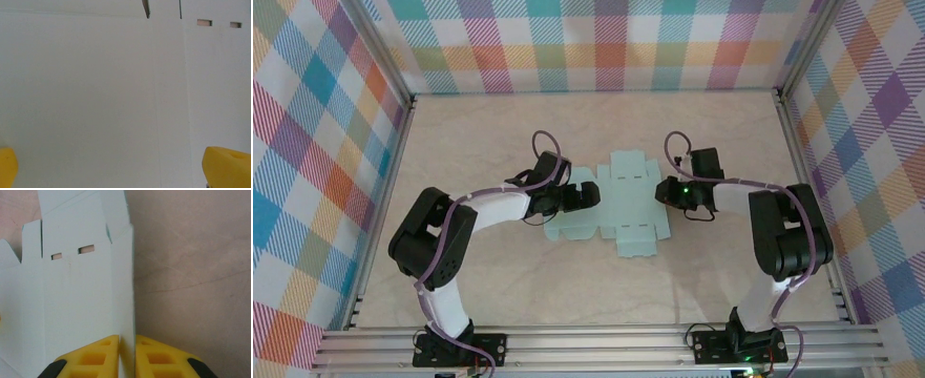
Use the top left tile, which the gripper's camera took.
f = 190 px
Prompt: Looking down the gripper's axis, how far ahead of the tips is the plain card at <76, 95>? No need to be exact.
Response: I'd say 0.03 m.

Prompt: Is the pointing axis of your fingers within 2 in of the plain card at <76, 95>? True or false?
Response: true

